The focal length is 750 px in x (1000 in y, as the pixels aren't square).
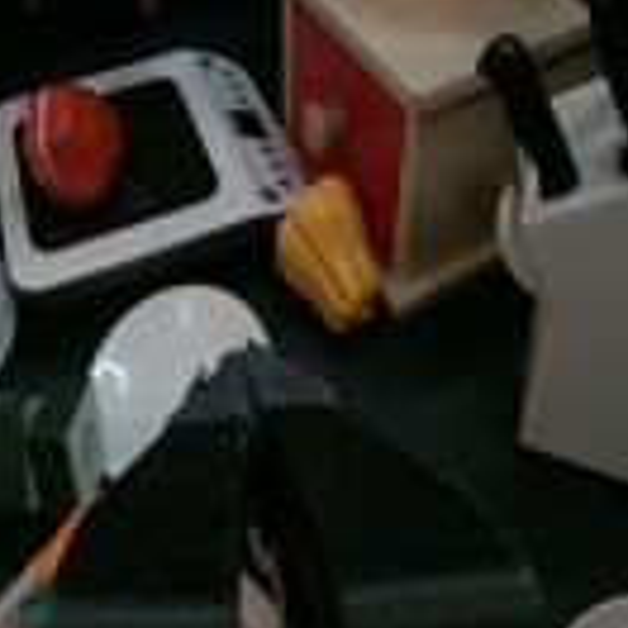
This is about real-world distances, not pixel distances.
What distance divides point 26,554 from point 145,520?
276mm

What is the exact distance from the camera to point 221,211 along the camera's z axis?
0.430 m

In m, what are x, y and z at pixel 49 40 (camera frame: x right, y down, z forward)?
(-0.219, -0.171, 0.597)

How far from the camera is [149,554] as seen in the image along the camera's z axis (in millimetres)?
78

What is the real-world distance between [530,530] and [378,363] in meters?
0.100

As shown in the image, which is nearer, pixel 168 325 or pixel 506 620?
pixel 506 620

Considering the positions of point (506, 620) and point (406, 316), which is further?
point (406, 316)

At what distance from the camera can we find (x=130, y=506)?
0.087m

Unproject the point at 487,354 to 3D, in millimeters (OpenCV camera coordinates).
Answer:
(92, 16, 418)

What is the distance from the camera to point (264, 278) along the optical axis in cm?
44.3

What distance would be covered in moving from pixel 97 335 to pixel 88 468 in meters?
0.088

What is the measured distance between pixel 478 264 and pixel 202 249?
0.522ft

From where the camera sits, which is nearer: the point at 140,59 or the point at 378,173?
the point at 378,173

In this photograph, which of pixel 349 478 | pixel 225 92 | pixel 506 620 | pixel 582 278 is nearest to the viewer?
pixel 506 620

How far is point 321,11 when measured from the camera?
0.413 m

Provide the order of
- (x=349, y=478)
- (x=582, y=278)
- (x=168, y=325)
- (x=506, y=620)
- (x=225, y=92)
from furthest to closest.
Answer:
(x=225, y=92)
(x=168, y=325)
(x=582, y=278)
(x=349, y=478)
(x=506, y=620)

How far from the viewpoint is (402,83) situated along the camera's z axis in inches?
14.43

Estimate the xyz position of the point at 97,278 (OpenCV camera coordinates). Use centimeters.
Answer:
(-11.9, -1.5, 40.0)

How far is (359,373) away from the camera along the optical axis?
0.404 m

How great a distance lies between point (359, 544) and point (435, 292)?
36.2cm

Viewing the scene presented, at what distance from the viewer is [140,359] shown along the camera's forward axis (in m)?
0.389

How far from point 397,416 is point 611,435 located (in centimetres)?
9.7

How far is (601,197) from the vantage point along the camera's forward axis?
0.309m
